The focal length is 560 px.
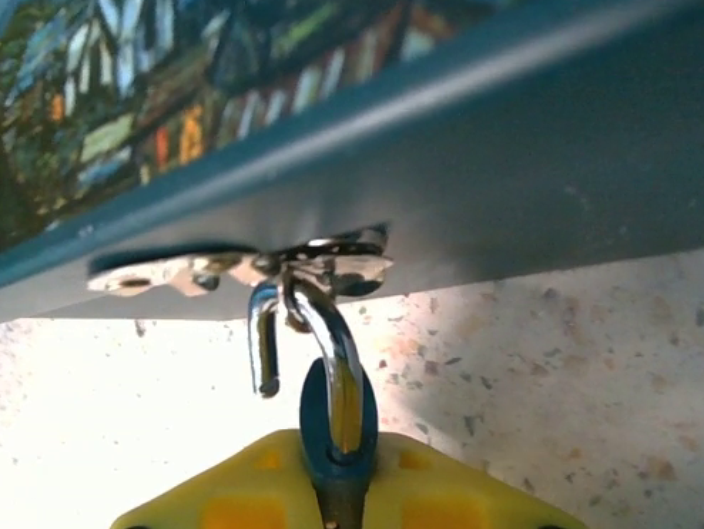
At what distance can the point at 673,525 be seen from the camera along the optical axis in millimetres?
81

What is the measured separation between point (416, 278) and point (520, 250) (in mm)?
21

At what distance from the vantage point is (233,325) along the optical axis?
0.149 metres

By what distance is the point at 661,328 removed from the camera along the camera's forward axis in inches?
3.30

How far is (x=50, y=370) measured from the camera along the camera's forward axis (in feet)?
0.728

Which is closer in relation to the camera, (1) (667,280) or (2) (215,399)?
(1) (667,280)

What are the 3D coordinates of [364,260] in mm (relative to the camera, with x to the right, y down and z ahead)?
(2, -1, 72)

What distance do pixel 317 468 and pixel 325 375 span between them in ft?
0.041

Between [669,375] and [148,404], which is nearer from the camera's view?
[669,375]

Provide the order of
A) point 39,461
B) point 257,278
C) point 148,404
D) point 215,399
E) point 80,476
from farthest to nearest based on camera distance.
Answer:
1. point 39,461
2. point 80,476
3. point 148,404
4. point 215,399
5. point 257,278

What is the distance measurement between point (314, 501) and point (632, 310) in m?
0.056

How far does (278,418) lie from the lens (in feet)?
0.441

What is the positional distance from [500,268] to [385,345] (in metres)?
0.035

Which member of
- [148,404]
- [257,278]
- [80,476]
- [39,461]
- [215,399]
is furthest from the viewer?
[39,461]

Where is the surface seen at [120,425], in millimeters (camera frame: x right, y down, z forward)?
(-76, 53, 182)

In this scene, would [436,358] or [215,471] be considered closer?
[215,471]

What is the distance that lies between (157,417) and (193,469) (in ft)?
0.077

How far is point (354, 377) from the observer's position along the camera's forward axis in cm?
7.4

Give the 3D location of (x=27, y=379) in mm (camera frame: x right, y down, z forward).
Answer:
(-140, 50, 236)

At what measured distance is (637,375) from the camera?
3.36 inches

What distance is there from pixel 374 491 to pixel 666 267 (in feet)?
0.177

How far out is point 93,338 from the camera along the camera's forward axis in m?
0.201

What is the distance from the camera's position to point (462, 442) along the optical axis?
0.337 ft
